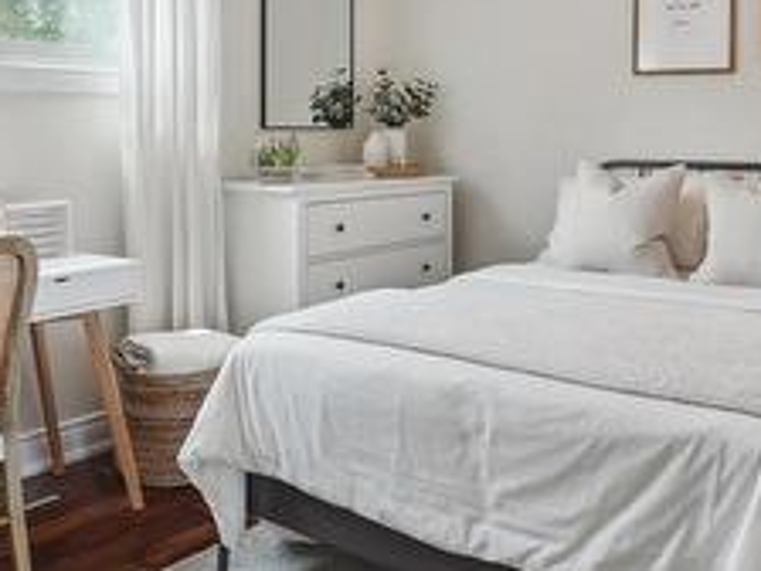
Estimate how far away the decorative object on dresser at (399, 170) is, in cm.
447.3
